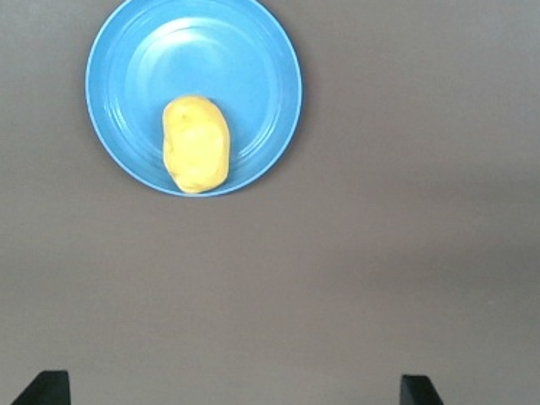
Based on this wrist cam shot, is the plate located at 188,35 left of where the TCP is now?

Yes

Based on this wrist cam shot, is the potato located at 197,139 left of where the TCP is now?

Yes

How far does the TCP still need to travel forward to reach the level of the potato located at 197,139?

34.1 cm

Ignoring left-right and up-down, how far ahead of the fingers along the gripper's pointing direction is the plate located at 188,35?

38.3 cm

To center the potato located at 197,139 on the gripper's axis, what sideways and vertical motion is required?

Left 5.6 cm / up 5.8 cm

